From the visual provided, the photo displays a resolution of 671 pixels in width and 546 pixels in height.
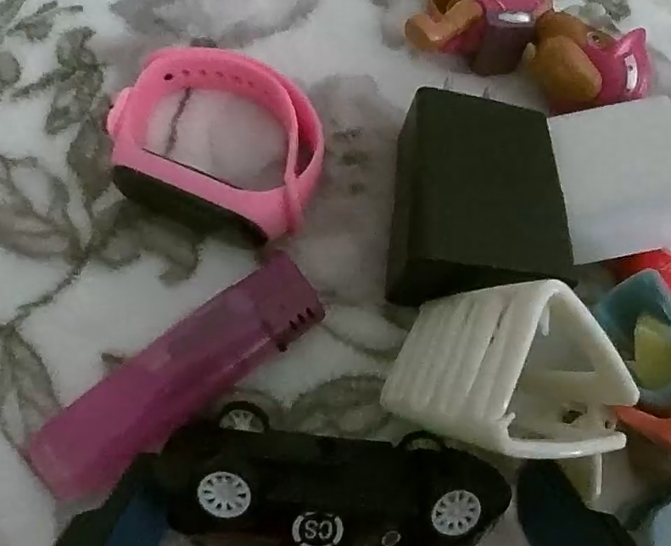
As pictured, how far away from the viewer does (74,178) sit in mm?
133

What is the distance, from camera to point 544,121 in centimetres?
12.8

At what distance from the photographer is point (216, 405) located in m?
0.117

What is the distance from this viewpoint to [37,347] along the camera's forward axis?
0.118 m

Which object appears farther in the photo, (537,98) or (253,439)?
(537,98)

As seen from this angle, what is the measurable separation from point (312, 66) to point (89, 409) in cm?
11.6

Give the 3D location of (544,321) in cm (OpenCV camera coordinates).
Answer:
(3.9, 0.8, 9.2)

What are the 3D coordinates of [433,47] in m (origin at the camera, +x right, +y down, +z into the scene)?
(0.029, -0.068, 0.144)

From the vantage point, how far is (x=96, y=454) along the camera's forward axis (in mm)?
105

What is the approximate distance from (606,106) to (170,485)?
145 millimetres

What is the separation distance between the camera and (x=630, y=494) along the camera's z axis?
0.123 meters

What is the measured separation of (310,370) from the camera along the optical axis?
0.125 m

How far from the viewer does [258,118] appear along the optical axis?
14.5 cm

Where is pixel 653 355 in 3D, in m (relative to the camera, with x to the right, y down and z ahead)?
(0.072, 0.017, 0.101)

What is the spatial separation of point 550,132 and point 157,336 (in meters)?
0.114

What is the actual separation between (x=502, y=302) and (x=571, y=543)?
47mm

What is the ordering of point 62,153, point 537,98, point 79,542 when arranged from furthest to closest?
point 537,98
point 62,153
point 79,542

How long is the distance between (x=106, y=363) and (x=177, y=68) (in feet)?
0.273

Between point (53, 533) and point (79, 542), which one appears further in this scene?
point (53, 533)

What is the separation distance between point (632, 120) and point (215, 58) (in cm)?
11.6

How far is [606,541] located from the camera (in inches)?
2.87

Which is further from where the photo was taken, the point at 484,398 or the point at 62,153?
the point at 62,153

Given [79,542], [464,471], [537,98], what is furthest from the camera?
[537,98]
